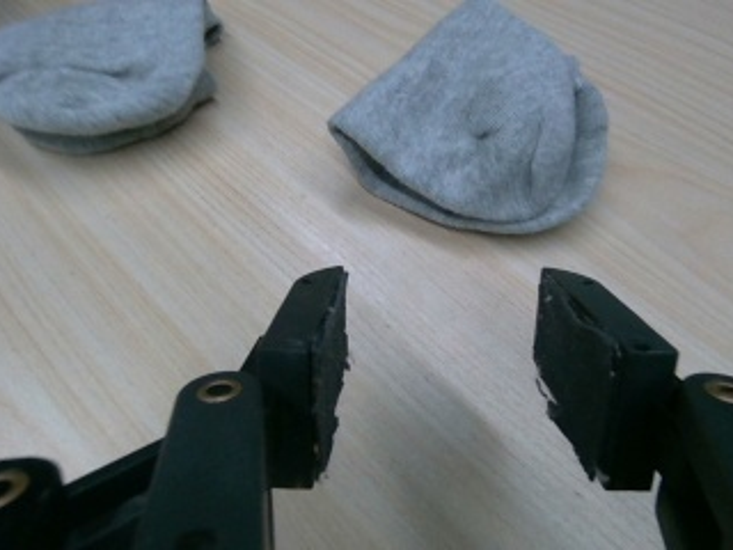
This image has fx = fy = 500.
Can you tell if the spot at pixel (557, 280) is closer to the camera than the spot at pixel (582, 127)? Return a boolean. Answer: True
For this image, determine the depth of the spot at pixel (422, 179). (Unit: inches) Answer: 5.9 in.
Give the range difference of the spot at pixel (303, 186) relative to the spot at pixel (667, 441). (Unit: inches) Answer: 4.0 in.
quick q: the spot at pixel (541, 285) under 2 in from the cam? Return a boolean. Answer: False
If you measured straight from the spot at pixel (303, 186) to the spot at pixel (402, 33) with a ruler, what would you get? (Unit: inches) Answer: 4.0 in.
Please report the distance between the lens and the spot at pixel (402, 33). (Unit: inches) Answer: 8.7 in.
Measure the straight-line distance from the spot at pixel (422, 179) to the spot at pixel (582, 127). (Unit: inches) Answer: 2.2 in.
